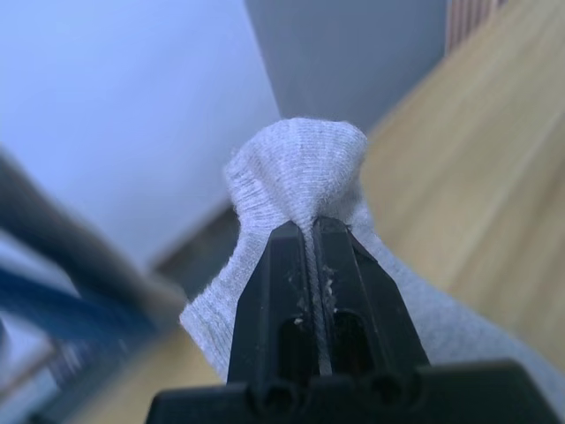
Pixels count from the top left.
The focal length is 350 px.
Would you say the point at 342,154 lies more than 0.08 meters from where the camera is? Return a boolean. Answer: True
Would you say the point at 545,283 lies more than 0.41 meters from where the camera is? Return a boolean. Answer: False
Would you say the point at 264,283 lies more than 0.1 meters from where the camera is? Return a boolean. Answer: False
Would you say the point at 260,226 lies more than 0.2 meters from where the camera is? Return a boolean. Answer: False
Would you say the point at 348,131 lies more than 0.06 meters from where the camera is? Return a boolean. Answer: True
